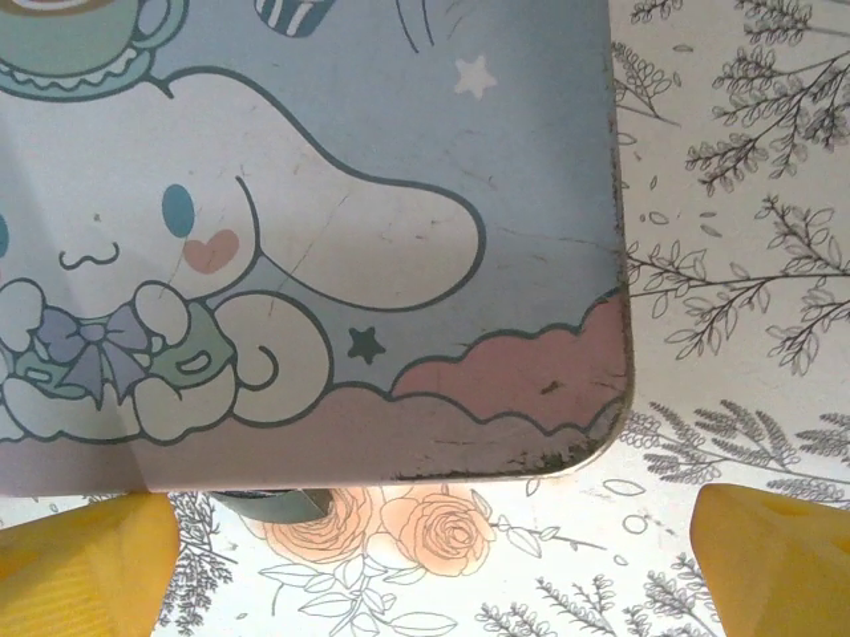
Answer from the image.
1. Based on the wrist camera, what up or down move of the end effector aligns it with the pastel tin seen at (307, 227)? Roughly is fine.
51 mm up.
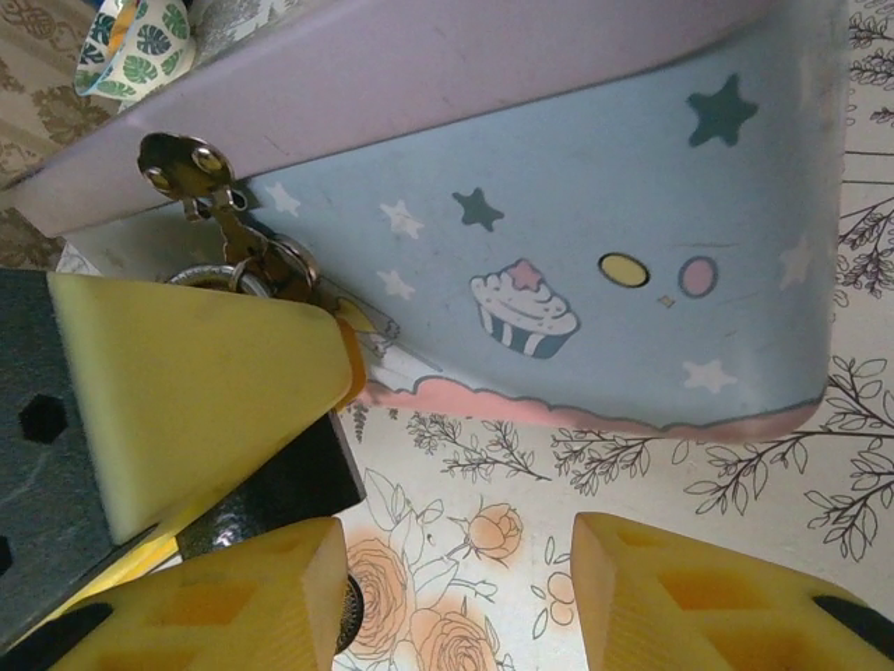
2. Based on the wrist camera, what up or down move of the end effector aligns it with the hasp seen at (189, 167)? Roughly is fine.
59 mm up.
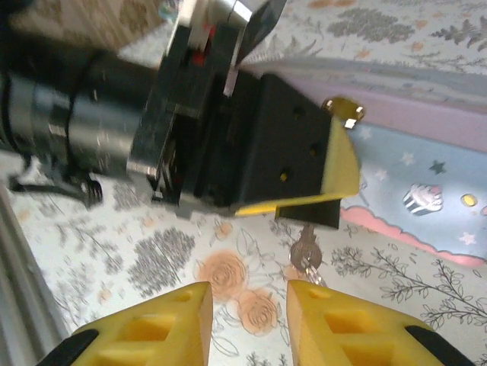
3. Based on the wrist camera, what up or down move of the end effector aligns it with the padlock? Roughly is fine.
40 mm up.
